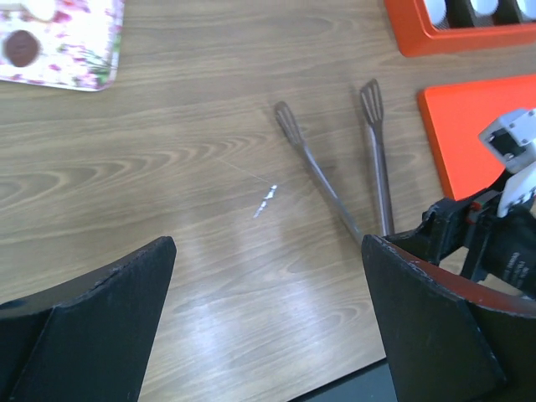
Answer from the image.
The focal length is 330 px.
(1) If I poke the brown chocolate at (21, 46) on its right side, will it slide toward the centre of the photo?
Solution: no
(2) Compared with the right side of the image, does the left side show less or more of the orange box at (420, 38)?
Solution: less
